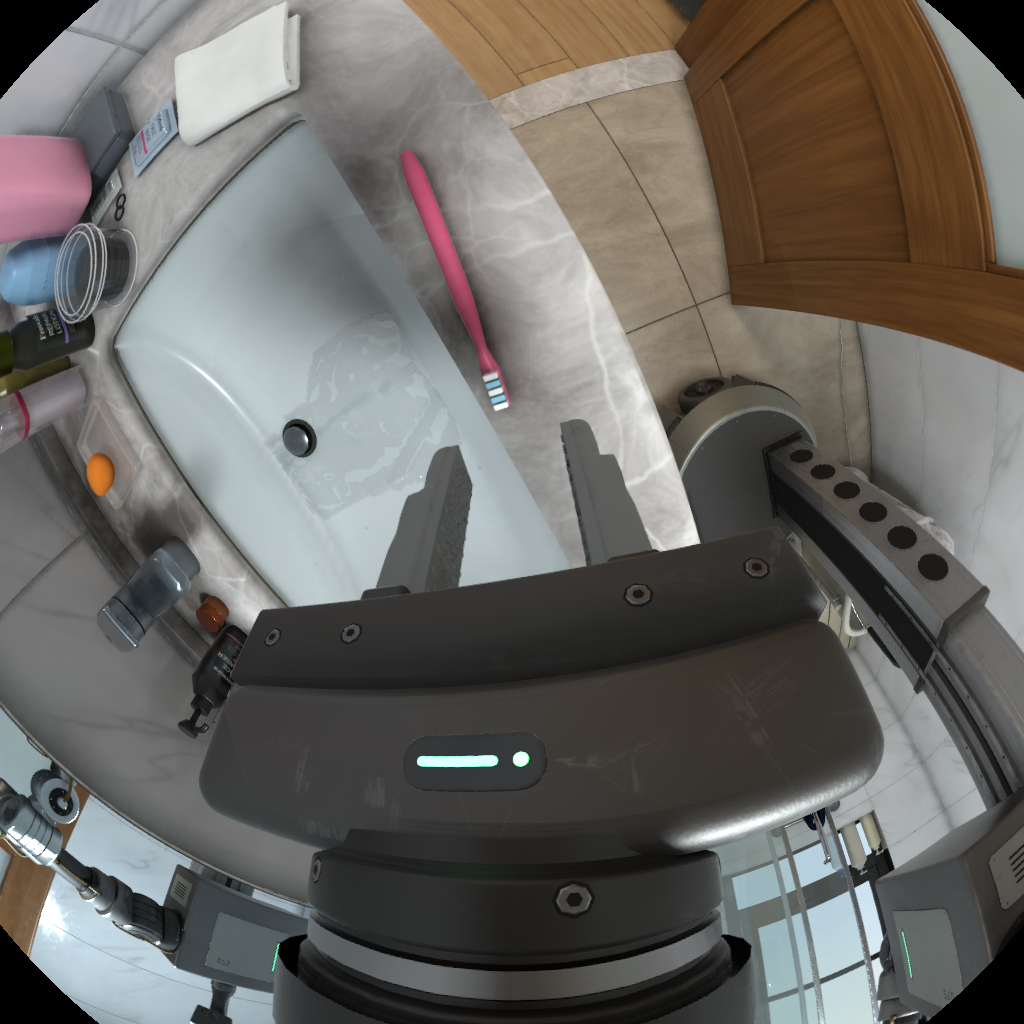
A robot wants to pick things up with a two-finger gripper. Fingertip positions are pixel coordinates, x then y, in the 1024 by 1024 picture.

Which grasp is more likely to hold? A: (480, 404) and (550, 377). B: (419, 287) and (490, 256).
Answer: B

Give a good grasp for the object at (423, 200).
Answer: [[428, 284], [482, 263]]

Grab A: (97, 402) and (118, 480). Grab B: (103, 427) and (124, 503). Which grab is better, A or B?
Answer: B

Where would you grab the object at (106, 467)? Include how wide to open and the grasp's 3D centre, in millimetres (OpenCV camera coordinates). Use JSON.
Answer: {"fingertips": [[105, 440], [116, 491]], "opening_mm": 61, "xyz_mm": [-427, -48, 265]}

